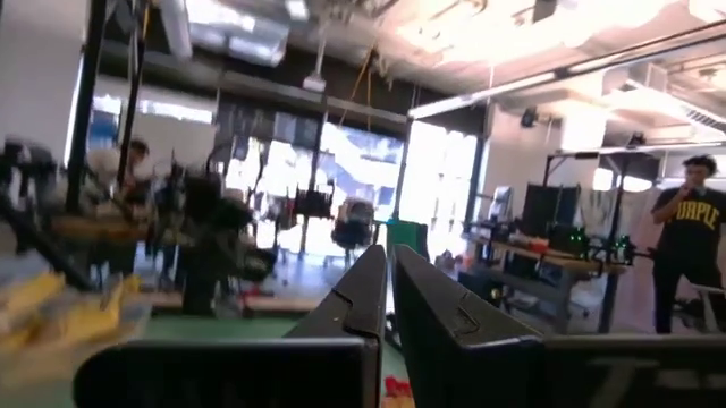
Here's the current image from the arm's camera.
<question>I want the depth gap: how far behind the surface at [191, 184] is the surface at [513, 150] (meters)? A rough figure will do.</question>
<answer>4.0</answer>
<question>I want the depth gap: how far behind the surface at [558, 306] is the surface at [320, 255] (meters)? A rough figure will do.</question>
<answer>1.5</answer>
<question>I want the depth gap: how far behind the surface at [656, 65] is the surface at [484, 127] (meters)? A rough figure will do.</question>
<answer>1.4</answer>
<question>Tell me how far it is between the surface at [191, 184] and the surface at [484, 127]. [meters] A rough figure will do.</question>
<answer>4.6</answer>
<question>What's the distance to the surface at [535, 50] from the camera position (meters)? A rough figure will do.</question>
<answer>3.5</answer>
<question>what is distance between the surface at [320, 255] and the surface at [535, 50]
[meters] A rough figure will do.</question>
<answer>3.0</answer>
<question>Using depth, how far is the surface at [656, 65] from the surface at [558, 306] (meters)? A rough figure will do.</question>
<answer>2.5</answer>
